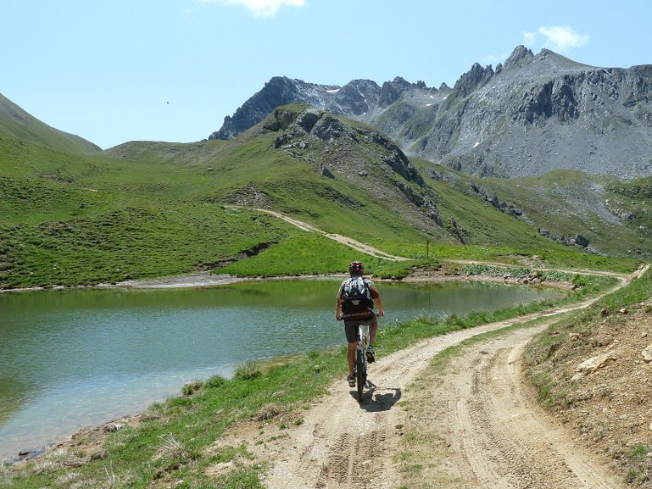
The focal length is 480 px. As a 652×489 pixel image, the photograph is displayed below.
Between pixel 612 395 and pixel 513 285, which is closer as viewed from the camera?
pixel 612 395

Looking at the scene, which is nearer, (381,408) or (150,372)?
(381,408)

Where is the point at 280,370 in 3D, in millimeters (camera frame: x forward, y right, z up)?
(19268, -1802, -5057)

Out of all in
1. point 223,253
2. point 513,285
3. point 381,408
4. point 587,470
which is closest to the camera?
point 587,470

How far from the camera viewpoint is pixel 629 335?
477 inches

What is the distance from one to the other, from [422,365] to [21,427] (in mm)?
13794

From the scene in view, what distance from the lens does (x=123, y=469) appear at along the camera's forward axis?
38.9ft

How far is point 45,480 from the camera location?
1211cm

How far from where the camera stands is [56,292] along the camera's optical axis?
2244 inches

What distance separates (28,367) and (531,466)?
24.2m

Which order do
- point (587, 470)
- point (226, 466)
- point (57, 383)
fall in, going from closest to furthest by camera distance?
point (587, 470) < point (226, 466) < point (57, 383)

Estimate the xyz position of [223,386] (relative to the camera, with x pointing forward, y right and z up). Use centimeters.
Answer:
(1877, -394, -548)

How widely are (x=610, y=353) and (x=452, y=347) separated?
327 inches

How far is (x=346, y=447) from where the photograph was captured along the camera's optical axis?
9951mm

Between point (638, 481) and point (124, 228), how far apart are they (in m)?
82.6

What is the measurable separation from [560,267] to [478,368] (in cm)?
5373

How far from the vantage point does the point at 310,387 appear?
48.5 feet

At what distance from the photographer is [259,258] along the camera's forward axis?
250 ft

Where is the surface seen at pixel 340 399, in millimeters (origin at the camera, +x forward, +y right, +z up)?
(13248, 416, -4302)

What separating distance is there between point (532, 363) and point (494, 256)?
6154 cm

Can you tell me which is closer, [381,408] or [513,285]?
[381,408]

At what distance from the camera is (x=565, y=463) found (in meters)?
8.22

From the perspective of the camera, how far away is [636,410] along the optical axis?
894cm
